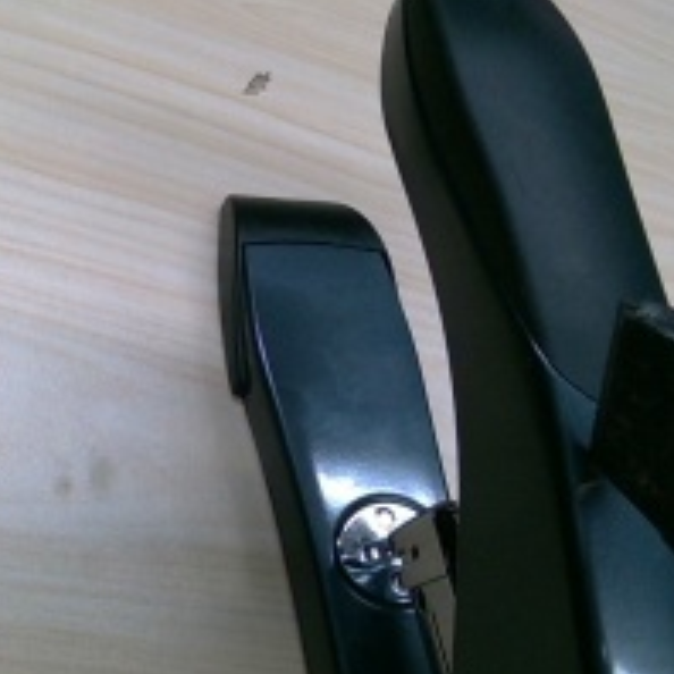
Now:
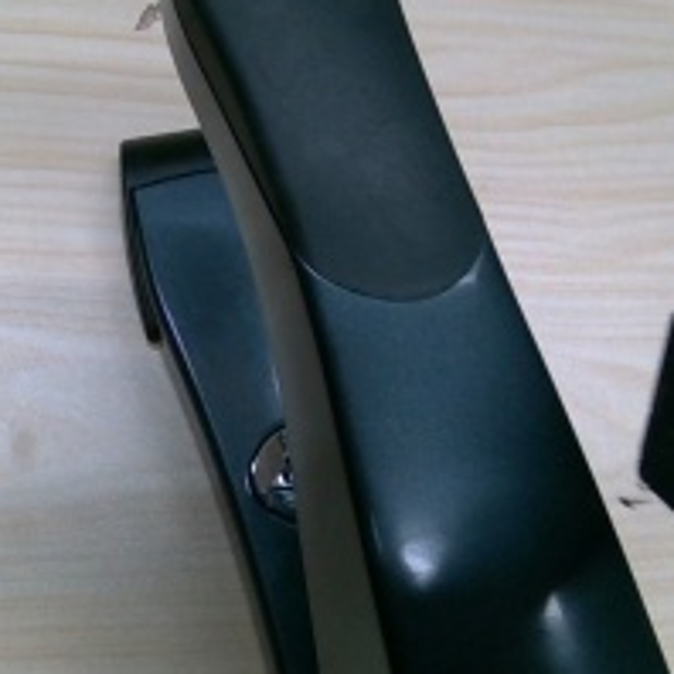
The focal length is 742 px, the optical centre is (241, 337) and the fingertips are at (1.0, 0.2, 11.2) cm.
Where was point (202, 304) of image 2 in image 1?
[293, 370]
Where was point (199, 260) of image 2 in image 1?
[298, 326]
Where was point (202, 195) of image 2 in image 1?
[308, 266]
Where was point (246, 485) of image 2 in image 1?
[331, 557]
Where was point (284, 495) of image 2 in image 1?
[359, 573]
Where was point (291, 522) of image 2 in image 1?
[376, 603]
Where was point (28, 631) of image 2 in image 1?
[87, 671]
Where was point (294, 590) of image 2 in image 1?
out of view
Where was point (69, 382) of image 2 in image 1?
[152, 420]
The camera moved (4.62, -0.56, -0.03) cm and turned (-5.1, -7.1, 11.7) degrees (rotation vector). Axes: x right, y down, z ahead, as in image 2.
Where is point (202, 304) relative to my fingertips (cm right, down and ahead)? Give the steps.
In image 1: (293, 370)
Lens distortion: small
Corrected for the turn = (293, 370) rotated by (5.1, 7.1, -11.7) degrees = (385, 283)
Disparity in x = 385 - 202 = 183 px
Pixels from centre = 385 - 241 = 144 px
Depth = (focal length * move right - pixels from centre * move ahead) / disparity = (742 * 4.62 - 144 * (-0.03)) / 183 = (3428.04 - (-4.32)) / 183 = 3432.36 / 183 = 18.8 cm
Right of the camera = (x - centre x) * depth / focal length = (202 - 241) * 18.8 / 742 = -1.0 cm
Down from the camera = (y - centre y) * depth / focal length = (304 - 337) * 18.8 / 742 = -0.8 cm
From the fingertips = (right, down, depth) - fingertips = (-1.0, -0.8, 18.8) - (1.0, 0.2, 11.2) = (-2.0, -1.0, 7.6) cm
Would the fingertips close on that exact spot? no
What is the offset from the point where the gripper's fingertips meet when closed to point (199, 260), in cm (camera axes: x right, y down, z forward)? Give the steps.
In image 1: (298, 326)
Lens distortion: small
Corrected for the turn = (298, 326) rotated by (5.1, 7.1, -11.7) degrees = (382, 238)
Disparity in x = 382 - 199 = 183 px
Pixels from centre = 382 - 241 = 141 px
Depth = (focal length * move right - pixels from centre * move ahead) / disparity = (742 * 4.62 - 141 * (-0.03)) / 183 = (3428.04 - (-4.23)) / 183 = 3432.27 / 183 = 18.8 cm
Right of the camera = (x - centre x) * depth / focal length = (199 - 241) * 18.8 / 742 = -1.1 cm
Down from the camera = (y - centre y) * depth / focal length = (260 - 337) * 18.8 / 742 = -2.0 cm
From the fingertips = (right, down, depth) - fingertips = (-1.1, -2.0, 18.8) - (1.0, 0.2, 11.2) = (-2.1, -2.2, 7.6) cm
Would the fingertips close on that exact spot? no
